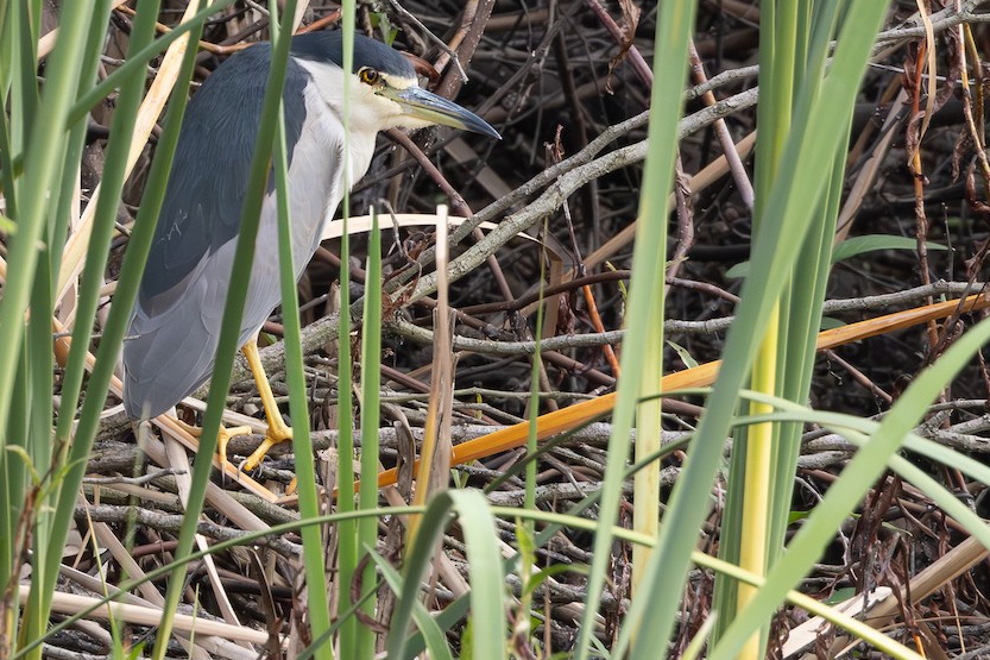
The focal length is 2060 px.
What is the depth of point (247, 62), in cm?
158.5
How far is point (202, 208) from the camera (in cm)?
154.3
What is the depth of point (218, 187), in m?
1.544
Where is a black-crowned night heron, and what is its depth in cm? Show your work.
Location: (216, 202)
Endpoints: (127, 408), (366, 41)
Span in pixels = √((366 - 127)² + (408 - 41)²) = 438 px
Real span ≈ 33.0 cm
Depth = focal length · real span / span in pixels = 2060 · 33.0 / 438 = 155.2 cm
